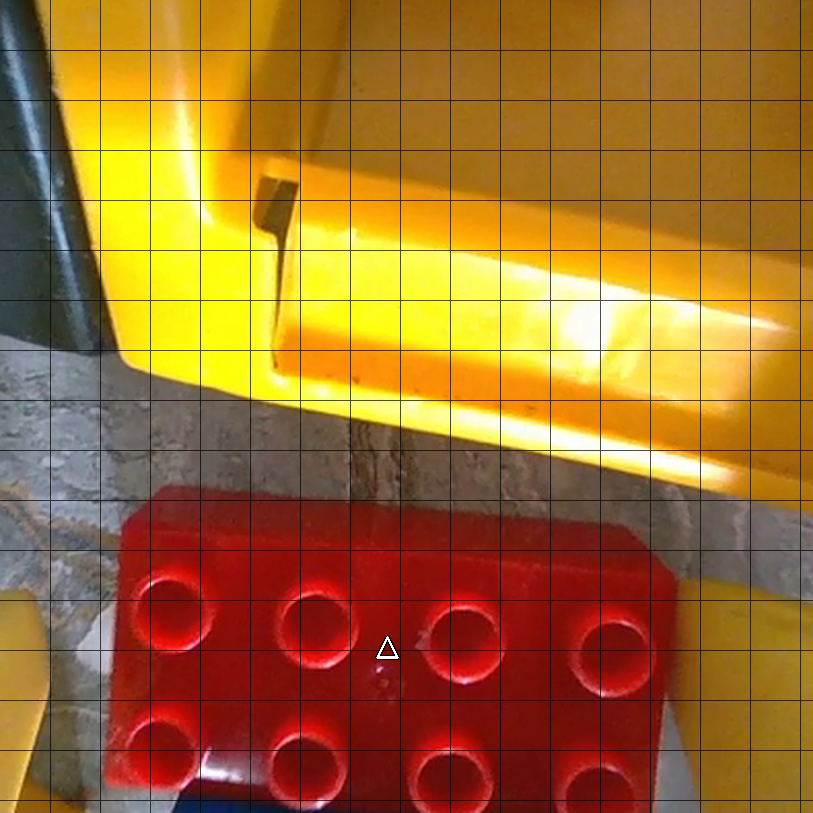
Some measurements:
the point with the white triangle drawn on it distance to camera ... 9.0 cm
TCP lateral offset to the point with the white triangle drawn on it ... 0.4 cm to the right
